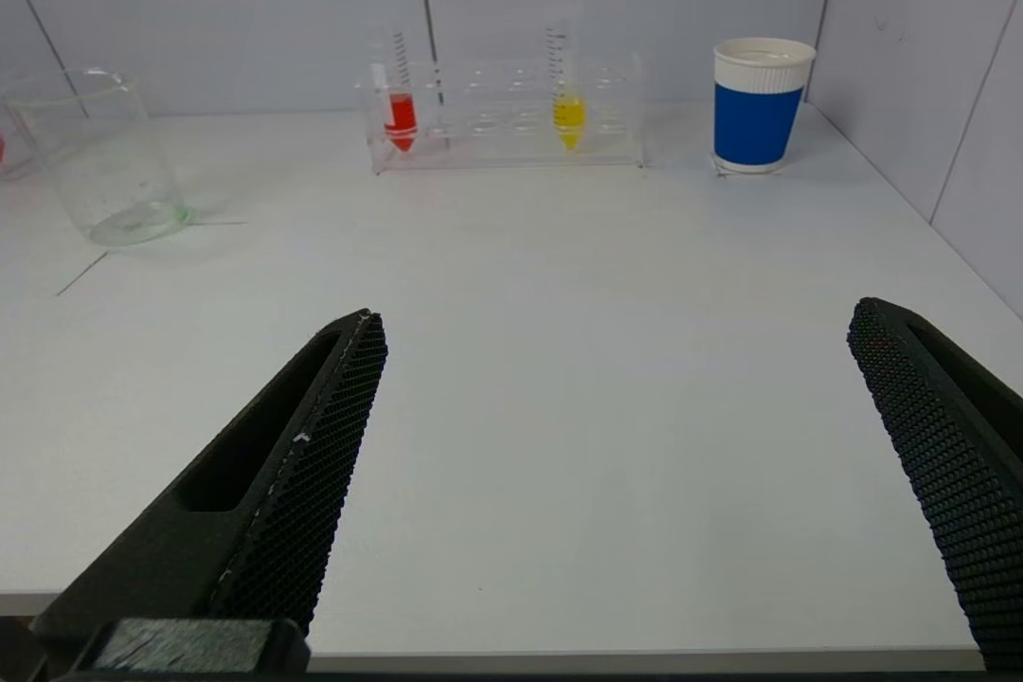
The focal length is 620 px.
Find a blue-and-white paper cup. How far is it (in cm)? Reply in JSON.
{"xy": [761, 67], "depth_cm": 44.6}
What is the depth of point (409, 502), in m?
0.258
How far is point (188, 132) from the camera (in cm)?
63.3
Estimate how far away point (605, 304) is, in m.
0.368
